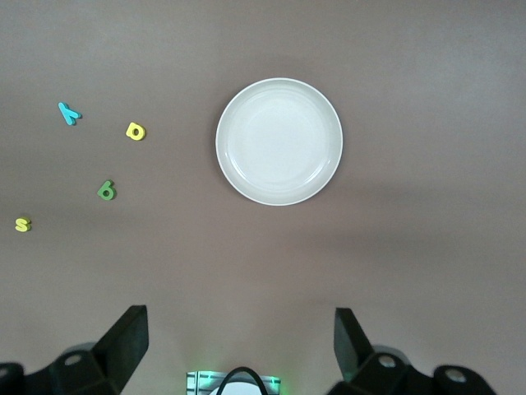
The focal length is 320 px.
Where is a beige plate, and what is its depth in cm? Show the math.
Position in the image: (279, 141)
Edge pixels: (215, 142), (343, 142)
Apparent span = 343 − 215 = 128 px
Real span ≈ 19.9 cm
Depth = focal length × real span / apparent span = 320 × 19.9 / 128 = 49.8 cm
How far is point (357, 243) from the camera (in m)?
0.574
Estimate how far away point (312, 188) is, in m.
0.528
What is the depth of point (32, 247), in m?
0.571
